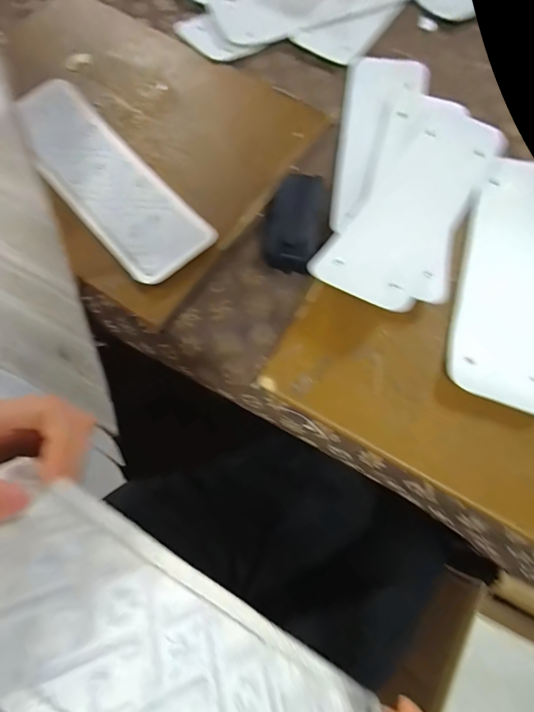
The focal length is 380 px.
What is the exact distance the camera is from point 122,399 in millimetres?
856

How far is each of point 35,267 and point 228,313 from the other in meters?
0.213

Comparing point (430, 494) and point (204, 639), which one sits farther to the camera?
point (430, 494)

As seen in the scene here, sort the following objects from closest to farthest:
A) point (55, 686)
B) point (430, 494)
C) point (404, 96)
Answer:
point (55, 686)
point (430, 494)
point (404, 96)

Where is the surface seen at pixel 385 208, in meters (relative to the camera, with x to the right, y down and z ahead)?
(0.115, -0.144, 0.368)

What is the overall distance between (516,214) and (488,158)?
2.72 inches

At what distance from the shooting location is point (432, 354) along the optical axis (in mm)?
327

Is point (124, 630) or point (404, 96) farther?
point (404, 96)

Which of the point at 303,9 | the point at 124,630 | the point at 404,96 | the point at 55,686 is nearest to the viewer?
the point at 55,686

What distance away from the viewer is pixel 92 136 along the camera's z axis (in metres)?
0.407

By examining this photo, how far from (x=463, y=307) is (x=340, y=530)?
0.965ft

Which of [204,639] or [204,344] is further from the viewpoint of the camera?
[204,344]

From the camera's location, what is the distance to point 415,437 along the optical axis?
1.017 ft

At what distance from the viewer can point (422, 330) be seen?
335 millimetres

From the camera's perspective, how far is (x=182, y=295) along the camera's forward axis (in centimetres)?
35.5

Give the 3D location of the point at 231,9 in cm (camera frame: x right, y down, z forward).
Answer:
(-4.5, -45.0, 49.3)

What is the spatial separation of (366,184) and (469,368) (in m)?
0.206

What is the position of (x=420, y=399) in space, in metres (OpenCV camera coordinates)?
(0.128, 0.036, 0.317)

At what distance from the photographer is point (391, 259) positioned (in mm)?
342

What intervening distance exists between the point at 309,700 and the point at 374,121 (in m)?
0.514

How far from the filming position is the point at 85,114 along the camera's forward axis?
16.24 inches

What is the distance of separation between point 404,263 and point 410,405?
0.419 ft

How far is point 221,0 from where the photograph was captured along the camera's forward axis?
0.499m
